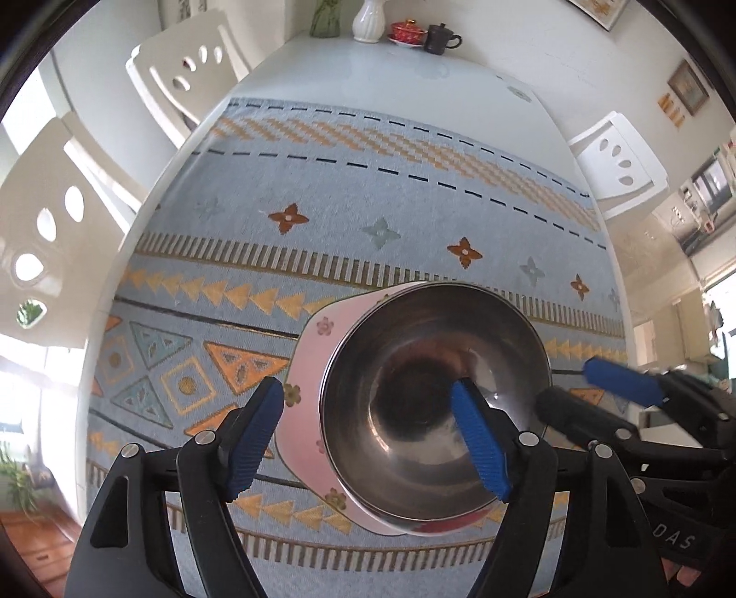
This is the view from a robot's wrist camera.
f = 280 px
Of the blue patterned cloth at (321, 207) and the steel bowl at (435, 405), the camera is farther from the blue patterned cloth.
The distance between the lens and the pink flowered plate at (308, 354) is 19 centimeters.
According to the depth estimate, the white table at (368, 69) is 46 centimeters from the camera.
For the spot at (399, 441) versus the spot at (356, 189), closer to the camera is the spot at (399, 441).
